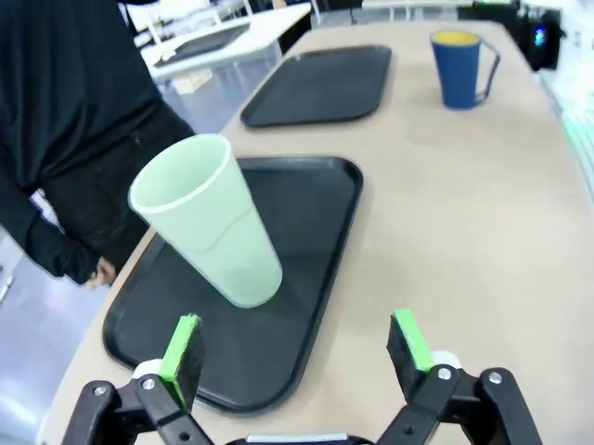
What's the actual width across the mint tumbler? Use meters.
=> The mint tumbler has a width of 0.075 m.
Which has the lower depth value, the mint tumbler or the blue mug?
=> In this photo, of the mint tumbler and the blue mug, the one closer to the camera is the mint tumbler.
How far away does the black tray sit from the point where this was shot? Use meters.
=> The z-distance from the camera to the black tray is 0.374 m.
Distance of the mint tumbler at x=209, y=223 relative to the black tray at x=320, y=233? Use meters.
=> A string stretched from the black tray to the mint tumbler would measure 0.166 m.
